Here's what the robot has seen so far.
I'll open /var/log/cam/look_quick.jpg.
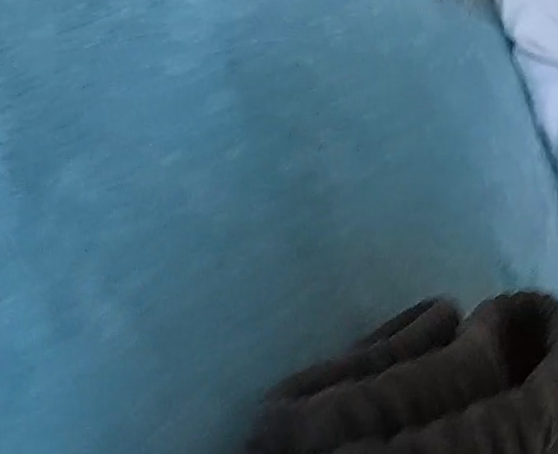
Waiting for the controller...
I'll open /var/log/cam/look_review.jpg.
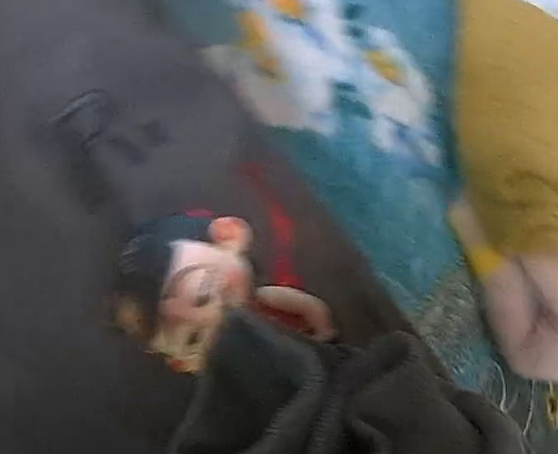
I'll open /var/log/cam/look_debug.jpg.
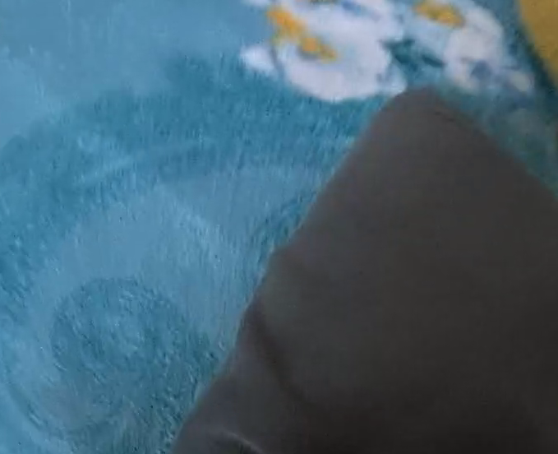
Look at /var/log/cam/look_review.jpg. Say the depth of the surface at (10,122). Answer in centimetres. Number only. 16.2
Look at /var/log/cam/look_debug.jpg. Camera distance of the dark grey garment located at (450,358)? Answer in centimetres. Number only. 13.1
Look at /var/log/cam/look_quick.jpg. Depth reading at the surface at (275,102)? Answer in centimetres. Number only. 17.0
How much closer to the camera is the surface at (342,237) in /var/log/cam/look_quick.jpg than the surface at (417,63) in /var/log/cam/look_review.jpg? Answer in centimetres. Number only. 15.5
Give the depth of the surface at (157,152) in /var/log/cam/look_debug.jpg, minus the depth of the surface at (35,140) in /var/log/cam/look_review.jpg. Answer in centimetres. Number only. 4.9
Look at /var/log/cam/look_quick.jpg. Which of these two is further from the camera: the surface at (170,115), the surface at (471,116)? surface at (471,116)
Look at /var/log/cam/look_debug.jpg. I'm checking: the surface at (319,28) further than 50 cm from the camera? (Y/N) N
